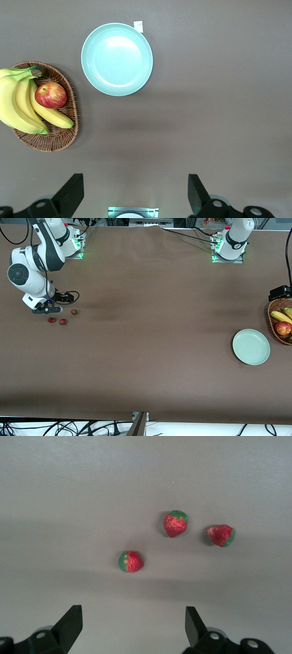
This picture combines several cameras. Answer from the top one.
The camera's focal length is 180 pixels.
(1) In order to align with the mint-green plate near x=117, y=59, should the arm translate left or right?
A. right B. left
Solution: B. left
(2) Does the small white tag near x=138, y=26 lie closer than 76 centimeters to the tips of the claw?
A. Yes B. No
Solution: A. Yes
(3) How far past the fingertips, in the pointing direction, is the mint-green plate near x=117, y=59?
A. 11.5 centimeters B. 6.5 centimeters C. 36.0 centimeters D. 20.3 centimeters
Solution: C. 36.0 centimeters
